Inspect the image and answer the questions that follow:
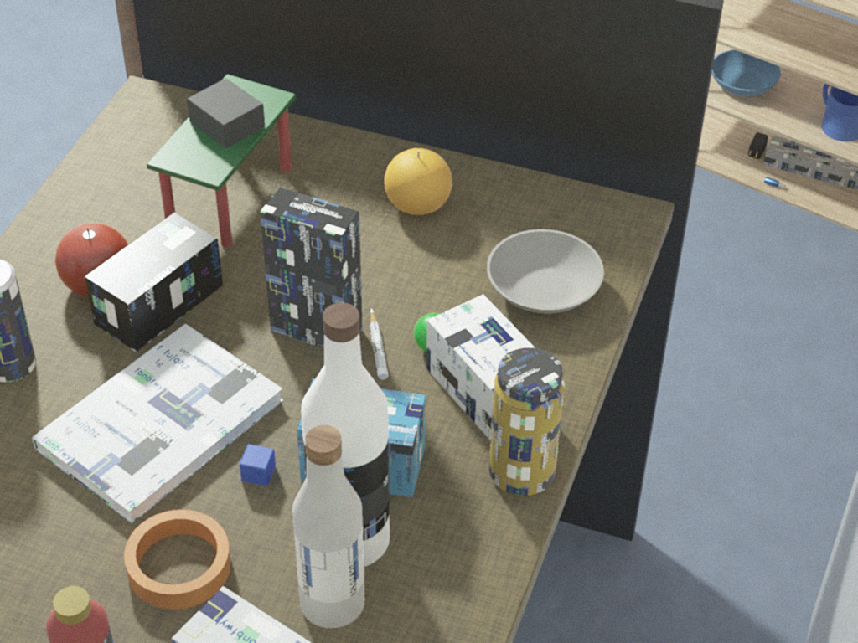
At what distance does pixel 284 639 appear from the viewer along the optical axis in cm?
138.5

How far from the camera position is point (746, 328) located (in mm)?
2742

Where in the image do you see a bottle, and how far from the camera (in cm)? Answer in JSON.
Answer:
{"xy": [328, 535], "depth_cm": 136.8}

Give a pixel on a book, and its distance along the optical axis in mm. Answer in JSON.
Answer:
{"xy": [157, 422], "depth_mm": 1613}

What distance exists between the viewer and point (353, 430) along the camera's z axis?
1377 mm

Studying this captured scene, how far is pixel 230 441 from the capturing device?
1.620 m

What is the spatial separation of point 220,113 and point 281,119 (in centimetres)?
10.3

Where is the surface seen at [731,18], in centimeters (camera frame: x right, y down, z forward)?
(54.2, -54.3, 288.1)

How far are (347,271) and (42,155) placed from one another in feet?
5.177

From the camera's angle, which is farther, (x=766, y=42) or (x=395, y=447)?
(x=766, y=42)

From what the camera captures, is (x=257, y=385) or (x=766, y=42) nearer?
(x=257, y=385)

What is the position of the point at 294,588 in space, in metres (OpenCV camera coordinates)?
(-0.125, 0.249, 1.497)

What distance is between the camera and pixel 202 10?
6.552 feet

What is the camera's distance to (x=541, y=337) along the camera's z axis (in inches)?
68.03

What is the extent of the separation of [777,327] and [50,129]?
1.425 m

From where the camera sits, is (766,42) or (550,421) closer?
(550,421)

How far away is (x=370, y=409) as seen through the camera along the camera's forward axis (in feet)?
4.529

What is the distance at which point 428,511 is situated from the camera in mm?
1561

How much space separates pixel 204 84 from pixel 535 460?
80.6cm
